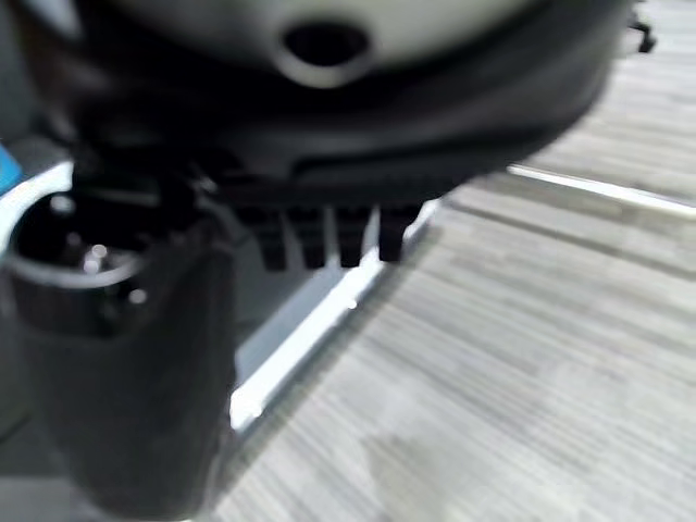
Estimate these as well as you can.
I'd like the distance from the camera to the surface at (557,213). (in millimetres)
756
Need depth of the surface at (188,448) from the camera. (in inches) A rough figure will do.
4
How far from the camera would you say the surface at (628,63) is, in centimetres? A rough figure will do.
110
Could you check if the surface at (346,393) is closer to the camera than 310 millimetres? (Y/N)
N
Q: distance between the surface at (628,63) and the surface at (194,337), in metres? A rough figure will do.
1.60
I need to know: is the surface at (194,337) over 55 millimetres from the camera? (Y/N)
Y
